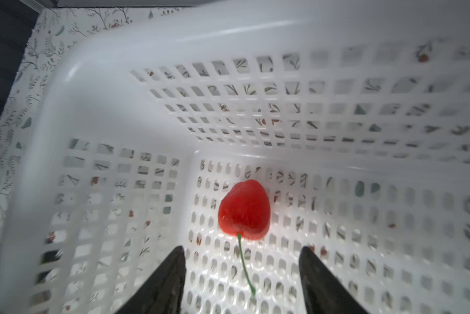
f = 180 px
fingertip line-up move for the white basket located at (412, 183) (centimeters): 11.1 right and 2.0 up
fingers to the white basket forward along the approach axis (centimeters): 3.6
